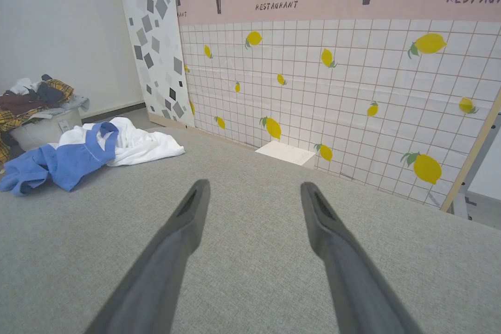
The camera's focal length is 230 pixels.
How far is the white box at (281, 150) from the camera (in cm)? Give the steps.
Physical span ≈ 23.4 cm
Endpoints: (263, 145), (313, 161)
Apparent span = sqrt((313 - 263)^2 + (161 - 145)^2) = 52 px
Depth = focal length * physical span / apparent span = 230 * 23.4 / 52 = 103.5 cm
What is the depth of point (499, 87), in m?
0.544
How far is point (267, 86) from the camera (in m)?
0.974
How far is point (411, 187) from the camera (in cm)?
77.9
